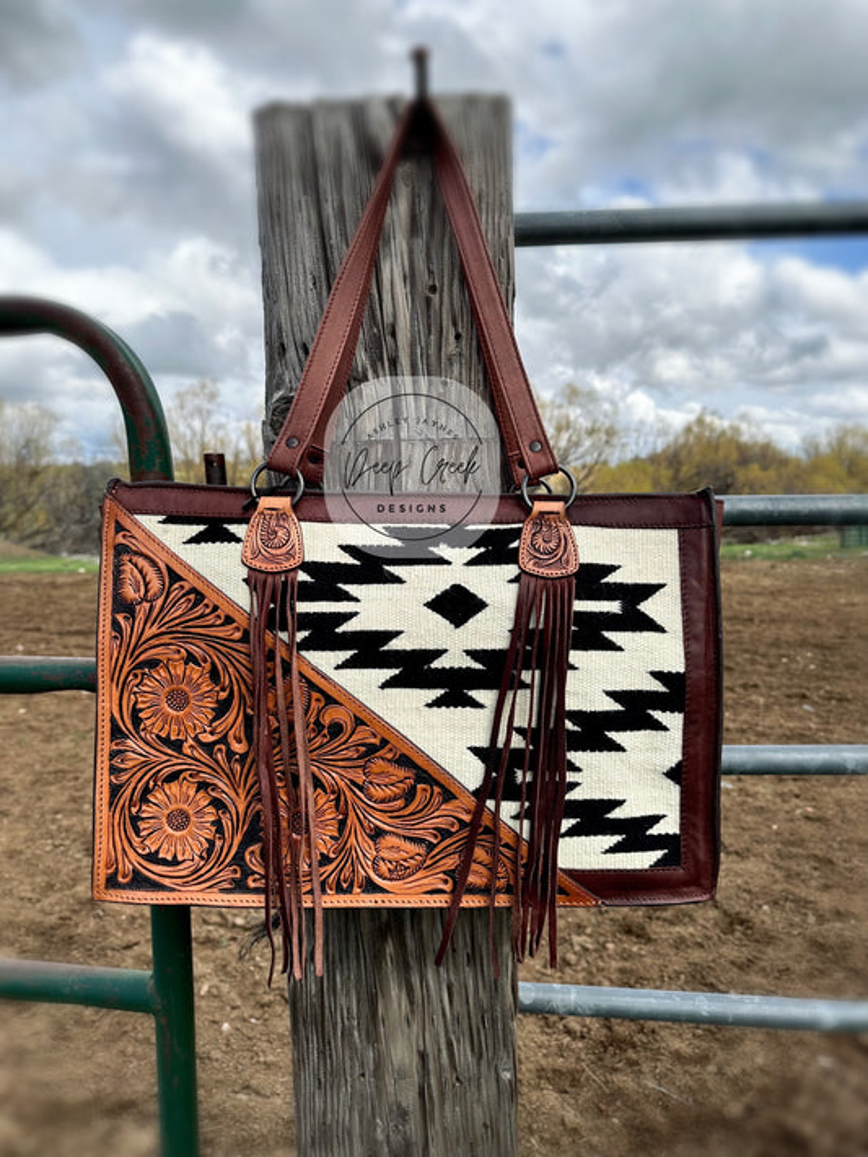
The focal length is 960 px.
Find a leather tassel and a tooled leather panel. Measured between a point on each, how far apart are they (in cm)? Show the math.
Leather tassel: at (280, 731), depth ≈ 65.4 cm
Tooled leather panel: at (212, 767), depth ≈ 67.8 cm
Difference in the image plane ≈ 5.9 cm
Depth difference = 67.8 - 65.4 = 2.4 cm
Distance = √(difference in the image plane² + depth difference²) = √(5.9² + 2.4²) = 6.4 cm
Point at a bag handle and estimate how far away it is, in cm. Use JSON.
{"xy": [354, 300], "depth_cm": 66.1}
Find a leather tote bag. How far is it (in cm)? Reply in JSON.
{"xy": [406, 664], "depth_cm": 66.9}
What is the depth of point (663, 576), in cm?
67.4
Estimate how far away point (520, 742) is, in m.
0.672
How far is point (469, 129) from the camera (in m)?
0.651
